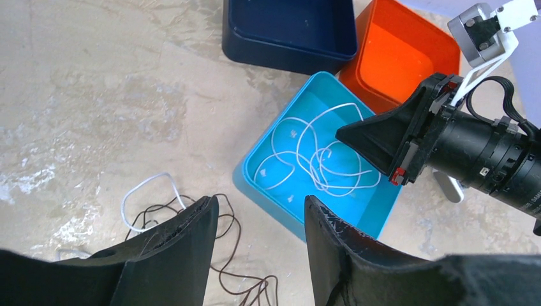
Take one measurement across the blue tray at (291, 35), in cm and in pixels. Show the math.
Real span: about 19.3 cm
Edges: (222, 37), (356, 37)
Span in pixels = 356 - 222 = 134 px
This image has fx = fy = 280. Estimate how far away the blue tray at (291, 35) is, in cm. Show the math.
Depth = focal length * real span / span in pixels = 280 * 19.3 / 134 = 40.3 cm
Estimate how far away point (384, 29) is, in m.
0.499
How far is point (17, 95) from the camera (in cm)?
28.6
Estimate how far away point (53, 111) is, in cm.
29.4
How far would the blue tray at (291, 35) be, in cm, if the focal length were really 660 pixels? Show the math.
Depth = focal length * real span / span in pixels = 660 * 19.3 / 134 = 95.1 cm
